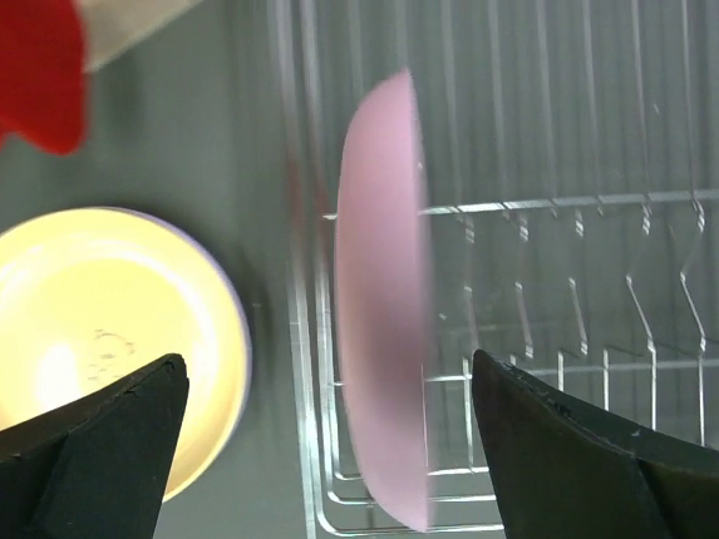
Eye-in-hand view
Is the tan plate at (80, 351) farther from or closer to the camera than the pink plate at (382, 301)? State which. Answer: farther
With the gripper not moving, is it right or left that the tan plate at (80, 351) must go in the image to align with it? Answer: right
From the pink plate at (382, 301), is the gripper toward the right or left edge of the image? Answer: left
